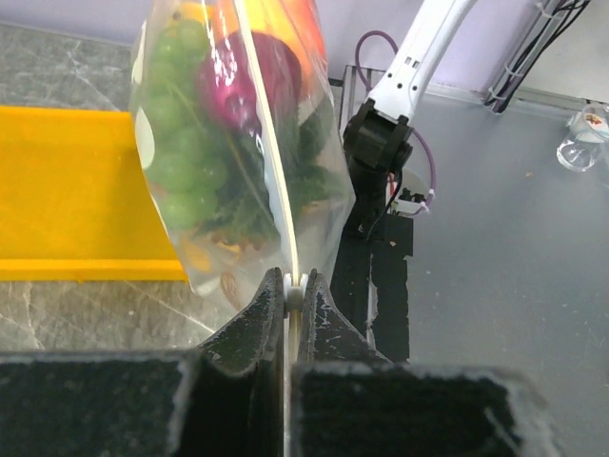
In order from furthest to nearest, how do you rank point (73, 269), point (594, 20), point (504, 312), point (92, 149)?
1. point (594, 20)
2. point (92, 149)
3. point (504, 312)
4. point (73, 269)

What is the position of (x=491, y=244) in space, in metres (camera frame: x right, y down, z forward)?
(0.283, 0.024, 0.610)

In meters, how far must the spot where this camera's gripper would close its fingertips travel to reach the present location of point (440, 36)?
0.425

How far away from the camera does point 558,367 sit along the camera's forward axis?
20.33 inches

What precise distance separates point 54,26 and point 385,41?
0.635m

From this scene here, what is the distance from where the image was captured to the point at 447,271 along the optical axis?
0.575 m

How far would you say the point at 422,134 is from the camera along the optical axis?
723 millimetres

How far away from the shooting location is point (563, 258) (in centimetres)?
61.3

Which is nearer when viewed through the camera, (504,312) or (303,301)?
(303,301)

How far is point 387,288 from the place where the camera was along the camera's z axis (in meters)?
0.547

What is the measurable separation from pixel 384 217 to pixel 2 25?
762 millimetres

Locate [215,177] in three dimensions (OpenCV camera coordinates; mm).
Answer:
(-42, -24, 195)

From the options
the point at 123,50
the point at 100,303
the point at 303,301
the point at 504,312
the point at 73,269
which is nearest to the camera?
the point at 303,301

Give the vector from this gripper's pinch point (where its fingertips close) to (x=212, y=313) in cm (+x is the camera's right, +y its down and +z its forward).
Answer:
(-11.1, 8.6, 35.7)

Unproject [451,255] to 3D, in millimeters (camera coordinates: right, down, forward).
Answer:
(214, 40, 590)

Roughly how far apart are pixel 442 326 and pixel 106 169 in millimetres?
517

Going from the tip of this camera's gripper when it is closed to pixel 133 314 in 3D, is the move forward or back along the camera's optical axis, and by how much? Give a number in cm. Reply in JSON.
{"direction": "forward", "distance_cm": 34.6}

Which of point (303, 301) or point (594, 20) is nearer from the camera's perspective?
point (303, 301)

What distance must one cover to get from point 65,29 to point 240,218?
2.739 feet

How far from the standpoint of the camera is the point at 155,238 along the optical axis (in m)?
0.550

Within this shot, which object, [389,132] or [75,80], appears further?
[75,80]

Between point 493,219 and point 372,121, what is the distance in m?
0.275

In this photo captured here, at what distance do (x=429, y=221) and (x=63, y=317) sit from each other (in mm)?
504

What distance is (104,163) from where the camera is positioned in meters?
0.607

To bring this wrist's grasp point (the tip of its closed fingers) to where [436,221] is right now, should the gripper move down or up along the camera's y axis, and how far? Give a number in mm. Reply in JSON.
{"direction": "up", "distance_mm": 29}

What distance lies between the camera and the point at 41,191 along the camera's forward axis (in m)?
0.570

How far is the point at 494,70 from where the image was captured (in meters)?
0.772
